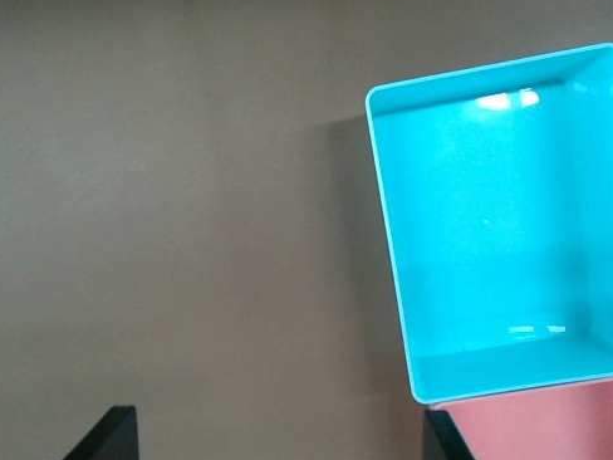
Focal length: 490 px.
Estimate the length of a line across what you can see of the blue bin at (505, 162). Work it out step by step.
Physical size ≈ 31.8 cm
Edges: (492, 66), (543, 385)
Apparent size = √((543 − 492)² + (385 − 66)²) = 323 px
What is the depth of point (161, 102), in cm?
56.6
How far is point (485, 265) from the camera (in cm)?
57.1
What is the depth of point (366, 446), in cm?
60.6
